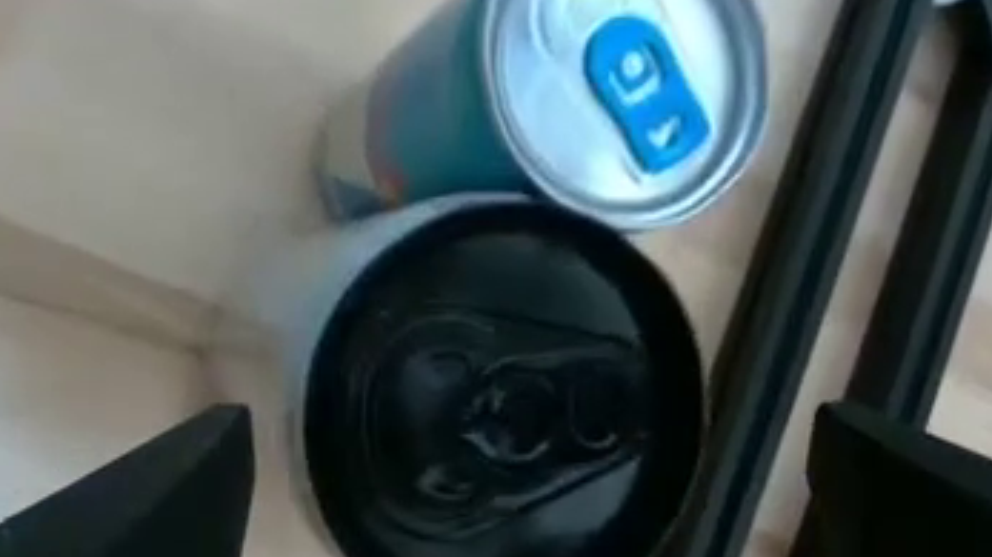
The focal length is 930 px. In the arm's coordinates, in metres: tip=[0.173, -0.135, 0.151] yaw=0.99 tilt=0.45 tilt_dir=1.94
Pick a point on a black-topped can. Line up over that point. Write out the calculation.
Black-topped can: pixel (501, 421)
Where the gripper would land: (528, 438)
Gap right in the image ≈ -0.004 m
Gap up in the image ≈ 0.002 m
Image right, in the arm's axes = (cos(yaw), sin(yaw)) = (cos(0.99), sin(0.99)) = (0.549, 0.836)
Image up, in the arm's axes = (-sin(yaw), cos(yaw)) = (-0.836, 0.549)
Move = gap right × image right + gap up × image up = -0.004 × (0.549, 0.836) + 0.002 × (-0.836, 0.549) = (-0.004, -0.002) m
Target = tip + move = (0.173, -0.135) + (-0.004, -0.002) = (0.169, -0.137) m
Length of the move = √((-0.004)² + (-0.002)²) = 0.004 m
Already lined up (within 0.02 m)? 0.004 < 0.02, so yes
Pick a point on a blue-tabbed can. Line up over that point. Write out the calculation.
Blue-tabbed can: pixel (601, 67)
Where the gripper would land: (528, 438)
Gap right in the image ≈ 0.020 m
Gap up in the image ≈ 0.054 m
Image right, in the arm's axes = (cos(yaw), sin(yaw)) = (cos(0.99), sin(0.99)) = (0.549, 0.836)
Image up, in the arm's axes = (-sin(yaw), cos(yaw)) = (-0.836, 0.549)
Move = gap right × image right + gap up × image up = 0.020 × (0.549, 0.836) + 0.054 × (-0.836, 0.549) = (-0.034, 0.046) m
Target = tip + move = (0.173, -0.135) + (-0.034, 0.046) = (0.139, -0.089) m
Length of the move = √((-0.034)² + 0.046²) = 0.057 m
Already lined up (within 0.02 m)? 0.057 ≥ 0.02, so no
